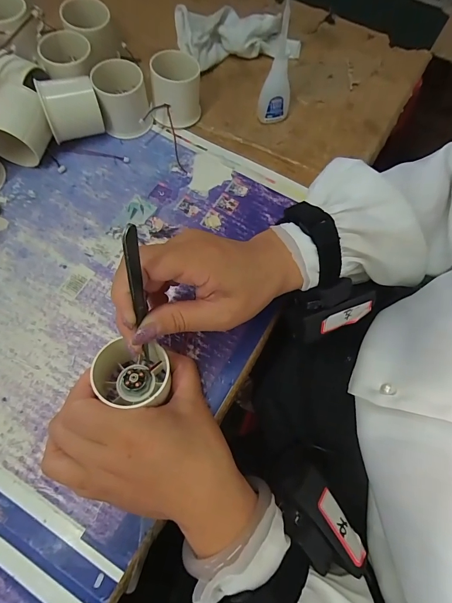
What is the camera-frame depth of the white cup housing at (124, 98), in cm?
34.5
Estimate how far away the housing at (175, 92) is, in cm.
35.3
